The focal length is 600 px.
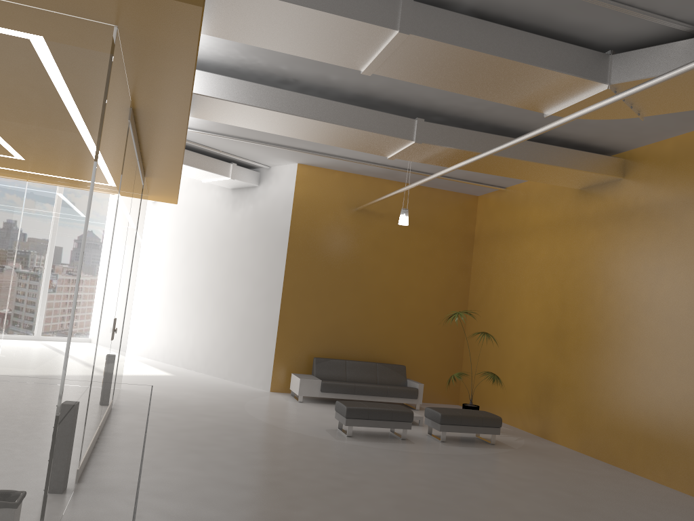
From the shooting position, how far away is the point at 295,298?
11.8 metres

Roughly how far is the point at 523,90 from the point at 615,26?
100cm

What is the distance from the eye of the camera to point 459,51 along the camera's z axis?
5375 mm

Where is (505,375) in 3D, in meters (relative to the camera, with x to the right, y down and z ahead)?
(2.94, 2.13, 11.16)

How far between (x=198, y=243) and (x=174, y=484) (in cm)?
913

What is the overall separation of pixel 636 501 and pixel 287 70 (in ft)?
20.7

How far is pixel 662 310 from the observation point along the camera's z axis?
7.85 meters

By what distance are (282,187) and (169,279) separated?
4335 mm

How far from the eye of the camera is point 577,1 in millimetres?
5062

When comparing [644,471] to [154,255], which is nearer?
[644,471]

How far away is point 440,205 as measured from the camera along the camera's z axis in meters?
12.8

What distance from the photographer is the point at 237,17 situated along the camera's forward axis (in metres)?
5.20

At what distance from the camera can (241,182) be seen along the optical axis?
12.5 m

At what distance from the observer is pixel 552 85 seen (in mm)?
5880

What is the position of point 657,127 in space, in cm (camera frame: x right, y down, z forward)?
(402, -172, 778)

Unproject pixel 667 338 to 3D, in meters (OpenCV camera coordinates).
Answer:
(4.11, 1.00, 7.71)

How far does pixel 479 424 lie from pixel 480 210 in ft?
18.0

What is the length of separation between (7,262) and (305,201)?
864 centimetres

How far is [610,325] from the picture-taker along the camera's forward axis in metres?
8.71

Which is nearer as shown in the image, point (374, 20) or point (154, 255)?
point (374, 20)

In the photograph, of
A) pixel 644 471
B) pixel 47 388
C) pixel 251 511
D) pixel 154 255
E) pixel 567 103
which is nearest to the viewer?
pixel 47 388

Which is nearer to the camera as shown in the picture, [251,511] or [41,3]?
[41,3]

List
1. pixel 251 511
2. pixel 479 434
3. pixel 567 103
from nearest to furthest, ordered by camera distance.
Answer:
1. pixel 251 511
2. pixel 567 103
3. pixel 479 434
